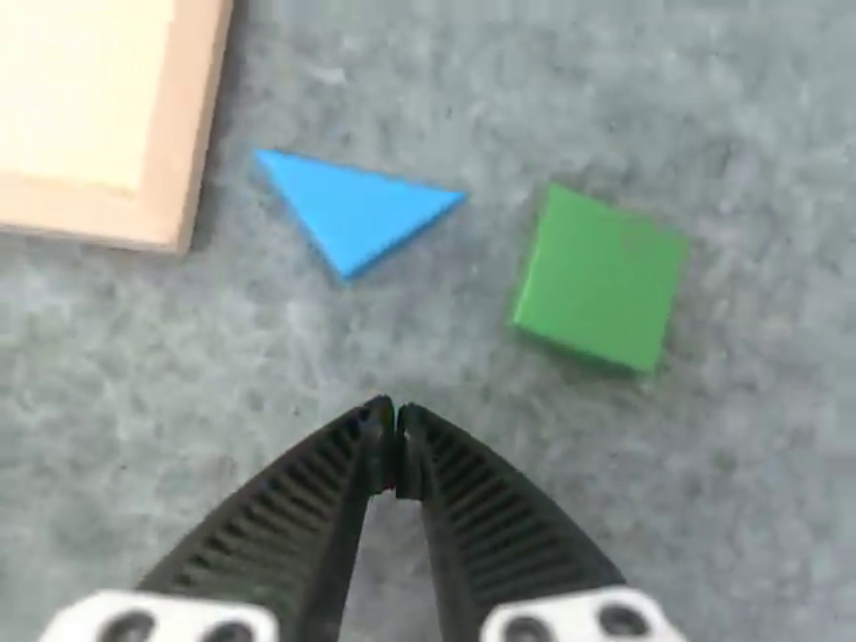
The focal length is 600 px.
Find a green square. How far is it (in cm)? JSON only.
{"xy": [605, 266], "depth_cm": 14.0}
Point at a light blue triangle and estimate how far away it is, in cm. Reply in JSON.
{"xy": [357, 213], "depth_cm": 13.4}
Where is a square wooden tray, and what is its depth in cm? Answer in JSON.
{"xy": [109, 80], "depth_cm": 13.4}
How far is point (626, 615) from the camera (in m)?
0.076
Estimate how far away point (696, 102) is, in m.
0.162
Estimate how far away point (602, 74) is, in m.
0.158
